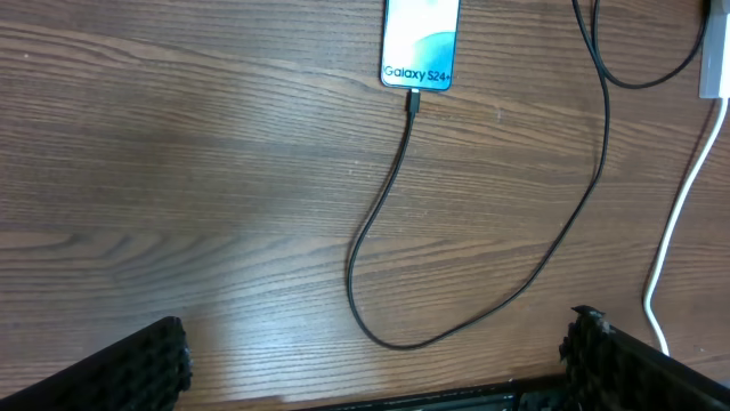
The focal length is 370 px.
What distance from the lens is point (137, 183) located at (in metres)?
0.319

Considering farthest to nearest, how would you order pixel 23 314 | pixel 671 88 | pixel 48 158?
pixel 671 88, pixel 23 314, pixel 48 158

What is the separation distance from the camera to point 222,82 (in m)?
0.320

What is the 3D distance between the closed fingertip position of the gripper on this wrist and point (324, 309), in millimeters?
319

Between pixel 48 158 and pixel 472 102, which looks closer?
pixel 48 158

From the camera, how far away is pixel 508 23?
1.271 ft

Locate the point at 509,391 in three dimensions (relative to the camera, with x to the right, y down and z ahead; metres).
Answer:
(0.197, 0.253, 0.504)

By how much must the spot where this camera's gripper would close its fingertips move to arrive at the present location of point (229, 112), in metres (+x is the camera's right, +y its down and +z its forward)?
(-0.119, -0.117, 0.233)

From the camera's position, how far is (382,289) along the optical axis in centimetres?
41.7

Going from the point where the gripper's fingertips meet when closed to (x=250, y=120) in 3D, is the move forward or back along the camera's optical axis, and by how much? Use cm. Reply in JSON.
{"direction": "forward", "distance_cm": 23.9}

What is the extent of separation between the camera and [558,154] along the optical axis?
446mm

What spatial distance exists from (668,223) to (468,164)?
0.355 m

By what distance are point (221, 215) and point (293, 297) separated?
0.370ft

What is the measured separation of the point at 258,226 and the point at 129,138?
0.432 ft

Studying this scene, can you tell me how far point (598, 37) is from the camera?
425mm

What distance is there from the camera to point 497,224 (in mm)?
444

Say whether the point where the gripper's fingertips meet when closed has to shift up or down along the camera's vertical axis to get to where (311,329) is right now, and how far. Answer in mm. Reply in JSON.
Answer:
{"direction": "down", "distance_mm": 100}

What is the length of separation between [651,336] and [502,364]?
28.4cm

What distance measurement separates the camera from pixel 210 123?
32.5 centimetres

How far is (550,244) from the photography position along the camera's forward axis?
1.563 feet

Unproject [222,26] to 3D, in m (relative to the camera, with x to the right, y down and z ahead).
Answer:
(-0.120, -0.151, 0.311)

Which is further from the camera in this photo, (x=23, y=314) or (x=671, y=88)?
(x=671, y=88)

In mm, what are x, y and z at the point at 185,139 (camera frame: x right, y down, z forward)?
(-157, -58, 322)

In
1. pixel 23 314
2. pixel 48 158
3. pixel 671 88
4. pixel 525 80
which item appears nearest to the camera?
pixel 48 158

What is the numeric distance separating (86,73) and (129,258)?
0.517 feet

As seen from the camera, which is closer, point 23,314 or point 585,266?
point 23,314

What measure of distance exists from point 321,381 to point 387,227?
0.194 metres
